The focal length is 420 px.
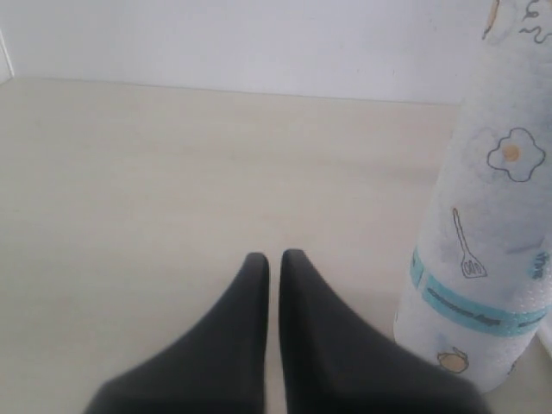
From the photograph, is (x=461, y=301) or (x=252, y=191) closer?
(x=461, y=301)

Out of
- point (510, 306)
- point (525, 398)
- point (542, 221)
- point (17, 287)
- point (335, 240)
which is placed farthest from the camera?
point (335, 240)

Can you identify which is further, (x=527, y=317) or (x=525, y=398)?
(x=525, y=398)

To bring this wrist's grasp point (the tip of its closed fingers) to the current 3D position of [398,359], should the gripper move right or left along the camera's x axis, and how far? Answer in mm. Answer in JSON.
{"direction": "right", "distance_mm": 17}

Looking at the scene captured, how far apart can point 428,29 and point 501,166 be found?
0.471 m

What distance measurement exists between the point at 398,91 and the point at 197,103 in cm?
30.9

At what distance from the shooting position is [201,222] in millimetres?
411

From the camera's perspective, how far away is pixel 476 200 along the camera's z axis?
21.3cm

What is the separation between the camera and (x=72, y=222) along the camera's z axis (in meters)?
0.404

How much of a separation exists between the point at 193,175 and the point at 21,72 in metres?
0.417

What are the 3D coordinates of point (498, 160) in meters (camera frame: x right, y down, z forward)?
(0.103, -0.012, 0.198)

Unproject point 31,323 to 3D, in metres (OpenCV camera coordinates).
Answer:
(-0.176, 0.098, 0.312)

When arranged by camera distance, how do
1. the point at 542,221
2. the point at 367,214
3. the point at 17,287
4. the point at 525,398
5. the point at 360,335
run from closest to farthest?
the point at 360,335, the point at 542,221, the point at 525,398, the point at 17,287, the point at 367,214

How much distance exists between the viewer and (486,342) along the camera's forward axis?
248mm

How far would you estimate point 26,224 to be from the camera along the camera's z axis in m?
0.400

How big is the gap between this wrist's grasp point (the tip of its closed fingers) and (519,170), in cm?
13.7

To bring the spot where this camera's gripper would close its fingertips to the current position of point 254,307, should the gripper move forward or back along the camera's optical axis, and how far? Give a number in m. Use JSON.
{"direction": "back", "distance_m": 0.036}

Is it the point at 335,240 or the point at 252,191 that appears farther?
the point at 252,191

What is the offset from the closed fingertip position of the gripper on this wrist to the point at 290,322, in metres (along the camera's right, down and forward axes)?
(0.002, -0.002, -0.025)

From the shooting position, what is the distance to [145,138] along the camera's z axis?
545mm

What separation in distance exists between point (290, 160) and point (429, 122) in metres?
0.237

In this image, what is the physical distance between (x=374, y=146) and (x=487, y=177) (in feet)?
1.149

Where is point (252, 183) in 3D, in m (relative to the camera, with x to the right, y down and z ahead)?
(-0.024, -0.005, 0.470)

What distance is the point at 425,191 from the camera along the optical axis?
0.469m

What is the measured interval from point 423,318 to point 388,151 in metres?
0.305

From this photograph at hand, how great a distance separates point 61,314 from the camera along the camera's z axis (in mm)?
318

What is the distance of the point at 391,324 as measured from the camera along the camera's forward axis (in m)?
0.320
